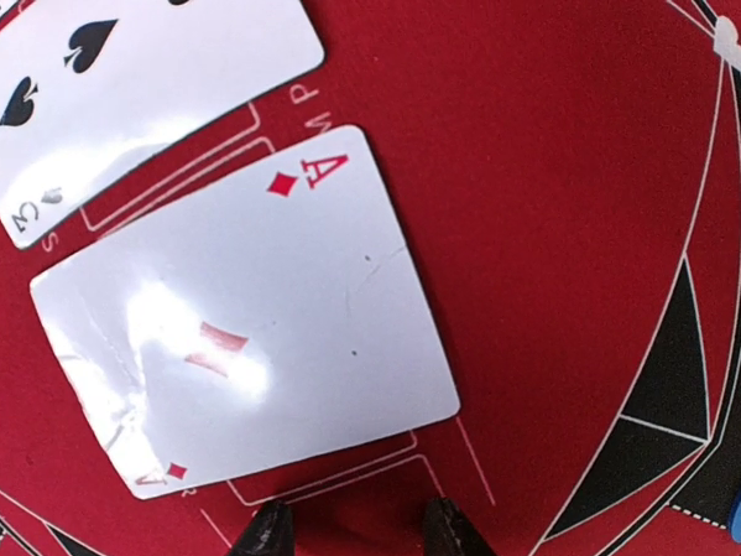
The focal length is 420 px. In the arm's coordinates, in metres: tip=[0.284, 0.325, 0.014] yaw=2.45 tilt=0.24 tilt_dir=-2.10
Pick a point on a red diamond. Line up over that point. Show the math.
Red diamond: at (283, 185)
Spot straight below the gripper: (357, 519)
Gap right in the picture ~ -0.012 m
Gap up in the picture ~ 0.077 m
Picture right, in the arm's axes = (cos(yaw), sin(yaw)) = (cos(2.45), sin(2.45)) = (-0.770, 0.638)
Picture up, in the arm's axes = (-sin(yaw), cos(yaw)) = (-0.638, -0.770)
Move = gap right * picture right + gap up * picture up = -0.012 * (-0.770, 0.638) + 0.077 * (-0.638, -0.770) = (-0.040, -0.067) m
New position = tip + move = (0.284, 0.325) + (-0.040, -0.067) = (0.244, 0.258) m
Length of the move = sqrt((-0.040)**2 + (-0.067)**2) = 0.078 m
Lined up to begin with (within 0.02 m)? 0.078 >= 0.02, so no
